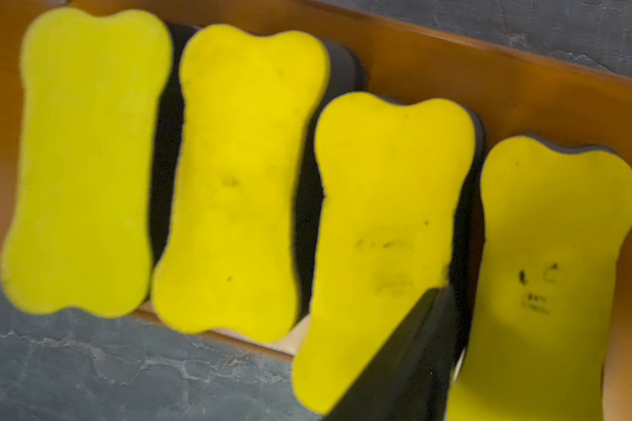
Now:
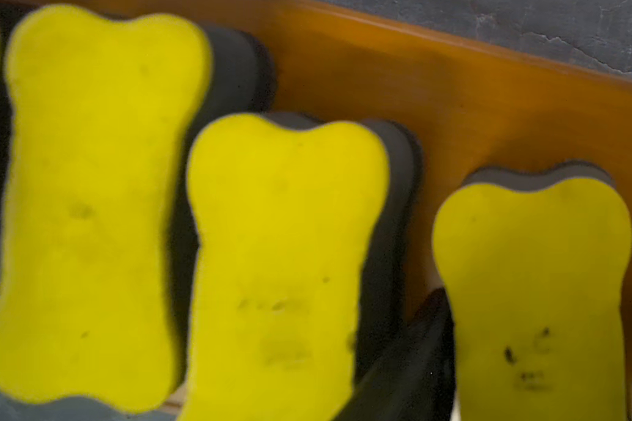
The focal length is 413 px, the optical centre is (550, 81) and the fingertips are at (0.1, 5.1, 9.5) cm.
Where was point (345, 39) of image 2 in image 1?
[420, 51]
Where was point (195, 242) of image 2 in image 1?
[321, 194]
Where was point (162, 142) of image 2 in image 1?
[293, 128]
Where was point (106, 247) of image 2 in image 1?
[248, 210]
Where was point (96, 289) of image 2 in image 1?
[239, 243]
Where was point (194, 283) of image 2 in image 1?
[320, 227]
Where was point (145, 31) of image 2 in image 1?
[282, 44]
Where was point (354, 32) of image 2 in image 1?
[428, 46]
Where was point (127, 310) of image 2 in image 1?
[262, 260]
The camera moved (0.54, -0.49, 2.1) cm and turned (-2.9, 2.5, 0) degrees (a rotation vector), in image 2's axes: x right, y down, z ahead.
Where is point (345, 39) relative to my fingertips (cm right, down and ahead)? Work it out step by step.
In image 1: (420, 51)
Lens distortion: small
Corrected for the turn = (420, 51) rotated by (2.9, -2.5, 0) degrees = (399, 29)
Parallax in x = 399 − 345 = 54 px
Pixels from centre = 399 − 550 = -151 px
Depth = (focal length × move right − pixels from centre × move ahead) ÷ parallax = (413 × 0.54 − (-151) × 2.1) ÷ 54 = (223.02 − (-317.1)) ÷ 54 = 540.12 ÷ 54 = 10.0 cm
Right of the camera = (x − centre x) × depth ÷ focal length = (345 − 550) × 10.0 ÷ 413 = -5.0 cm
Down from the camera = (y − centre y) × depth ÷ focal length = (39 − 81) × 10.0 ÷ 413 = -1.0 cm
From the fingertips = (right, down, depth) − fingertips = (-5.0, -1.0, 10.0) − (0.1, 5.1, 9.5) = (-5.1, -6.1, 0.5) cm
Between the fingers? no
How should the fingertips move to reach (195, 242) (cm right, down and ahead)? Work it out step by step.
In image 1: (321, 194)
Lens distortion: small
Corrected for the turn = (321, 194) rotated by (2.9, -2.5, 0) degrees = (300, 174)
Parallax in x = 300 − 195 = 105 px
Pixels from centre = 300 − 550 = -250 px
Depth = (focal length × move right − pixels from centre × move ahead) ÷ parallax = (413 × 0.54 − (-250) × 2.1) ÷ 105 = (223.02 − (-525)) ÷ 105 = 748.02 ÷ 105 = 7.1 cm
Right of the camera ≈ -6.2 cm
Down from the camera ≈ 2.6 cm
From the fingertips = (right, down, depth) − fingertips = (-6.2, 2.6, 7.1) − (0.1, 5.1, 9.5) = (-6.3, -2.5, -2.4) cm
Between the fingers? no
